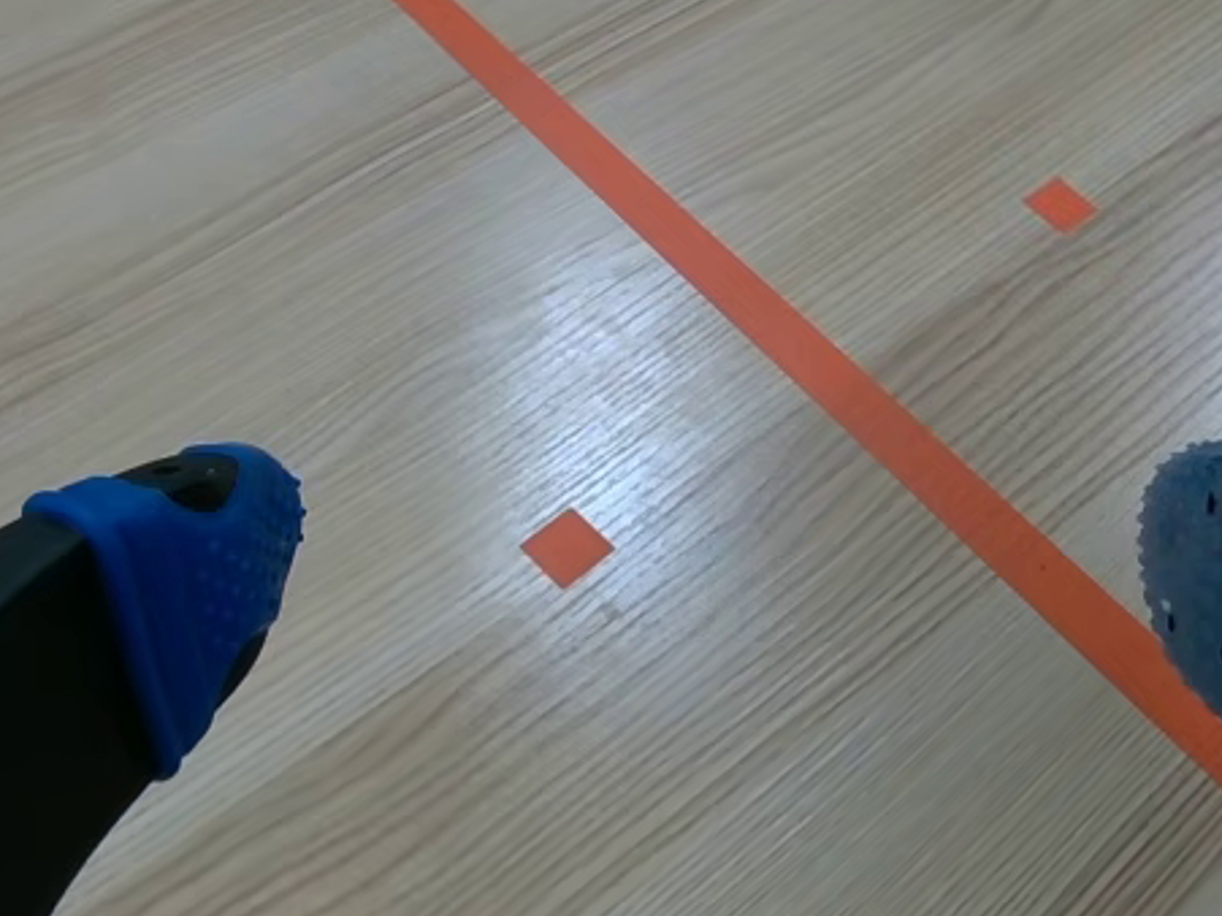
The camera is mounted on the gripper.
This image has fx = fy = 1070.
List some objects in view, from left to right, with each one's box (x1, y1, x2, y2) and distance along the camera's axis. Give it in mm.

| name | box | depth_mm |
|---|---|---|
| orange square sticker | [523, 509, 612, 588] | 315 |
| orange square sticker | [1027, 179, 1095, 233] | 380 |

